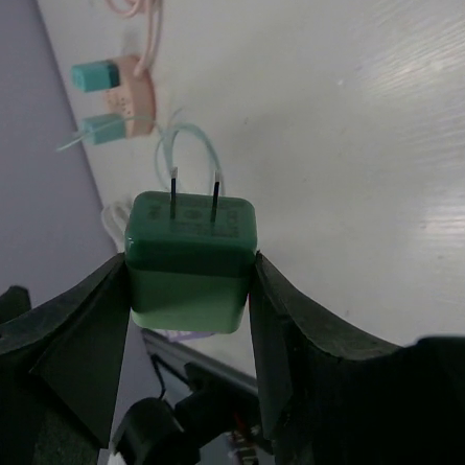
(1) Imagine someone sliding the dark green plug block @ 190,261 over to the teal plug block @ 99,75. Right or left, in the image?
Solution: left
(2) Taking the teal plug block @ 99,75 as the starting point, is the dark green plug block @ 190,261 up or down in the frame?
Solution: down
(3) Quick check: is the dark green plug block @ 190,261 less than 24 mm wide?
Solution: no
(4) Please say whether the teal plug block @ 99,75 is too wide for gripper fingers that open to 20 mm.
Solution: yes
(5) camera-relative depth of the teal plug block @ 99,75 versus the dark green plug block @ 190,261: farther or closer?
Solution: farther
